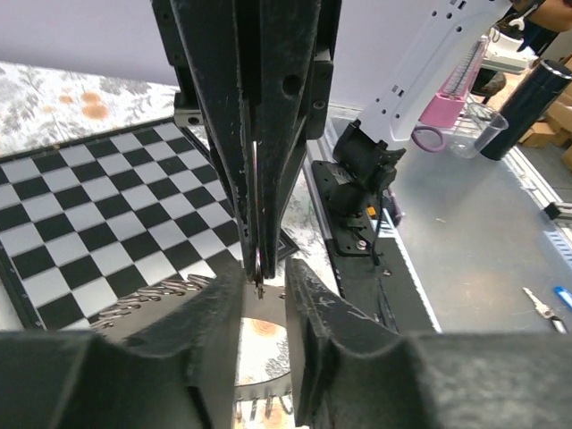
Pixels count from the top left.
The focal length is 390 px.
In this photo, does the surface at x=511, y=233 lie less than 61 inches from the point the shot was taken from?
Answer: yes
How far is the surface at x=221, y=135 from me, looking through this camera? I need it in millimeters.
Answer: 147 millimeters
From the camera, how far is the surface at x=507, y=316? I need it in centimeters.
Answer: 57.2 centimeters
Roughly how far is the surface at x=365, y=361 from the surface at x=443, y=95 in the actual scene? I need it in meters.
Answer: 0.899 meters
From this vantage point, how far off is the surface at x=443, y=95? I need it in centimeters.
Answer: 83.3 centimeters
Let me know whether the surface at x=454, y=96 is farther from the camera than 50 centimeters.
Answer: yes
